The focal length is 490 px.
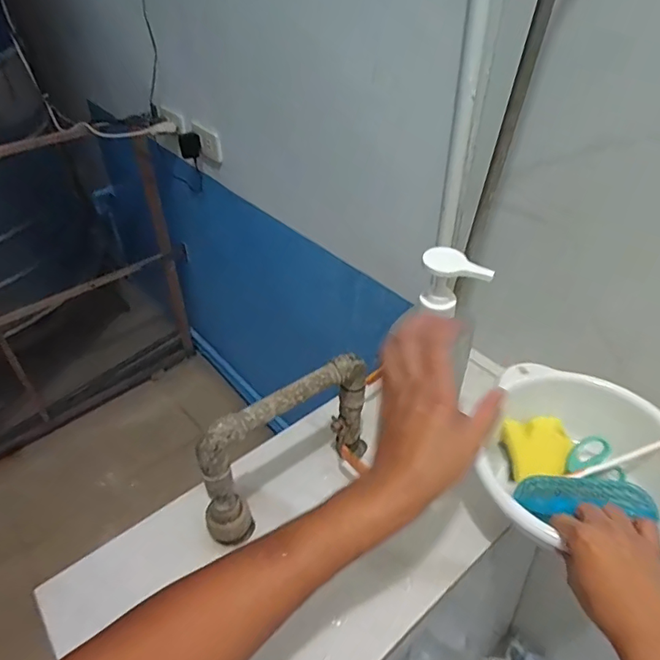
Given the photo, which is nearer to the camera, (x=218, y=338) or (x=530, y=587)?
(x=530, y=587)

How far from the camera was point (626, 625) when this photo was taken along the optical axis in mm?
333

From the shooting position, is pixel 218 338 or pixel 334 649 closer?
pixel 334 649

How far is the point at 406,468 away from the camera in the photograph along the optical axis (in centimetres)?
33.5

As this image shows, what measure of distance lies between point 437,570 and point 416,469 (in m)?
0.222

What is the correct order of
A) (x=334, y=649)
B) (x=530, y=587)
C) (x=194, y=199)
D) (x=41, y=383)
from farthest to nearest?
(x=41, y=383) > (x=194, y=199) > (x=530, y=587) > (x=334, y=649)

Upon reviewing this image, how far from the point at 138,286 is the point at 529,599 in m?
1.573

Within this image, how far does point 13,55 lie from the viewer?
1.243m

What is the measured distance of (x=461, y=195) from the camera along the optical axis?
25.49 inches

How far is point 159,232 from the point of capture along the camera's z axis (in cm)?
154.0

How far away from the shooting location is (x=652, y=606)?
0.333m

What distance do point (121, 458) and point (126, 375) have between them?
30.6 centimetres

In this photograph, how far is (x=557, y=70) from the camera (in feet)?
1.617

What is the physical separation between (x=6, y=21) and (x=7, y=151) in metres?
0.408

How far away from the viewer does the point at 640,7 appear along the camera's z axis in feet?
1.426

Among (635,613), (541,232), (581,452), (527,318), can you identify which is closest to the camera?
(635,613)

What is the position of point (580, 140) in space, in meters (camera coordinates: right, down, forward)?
(0.268, -0.202, 0.517)

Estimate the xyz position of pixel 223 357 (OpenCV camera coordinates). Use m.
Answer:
(-0.414, 0.106, 1.900)

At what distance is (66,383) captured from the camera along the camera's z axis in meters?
1.749

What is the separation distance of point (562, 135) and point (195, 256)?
133.7 centimetres

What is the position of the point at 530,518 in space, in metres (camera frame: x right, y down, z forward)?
(0.183, 0.171, 0.444)

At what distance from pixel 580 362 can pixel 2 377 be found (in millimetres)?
1621

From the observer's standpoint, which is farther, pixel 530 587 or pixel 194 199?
pixel 194 199
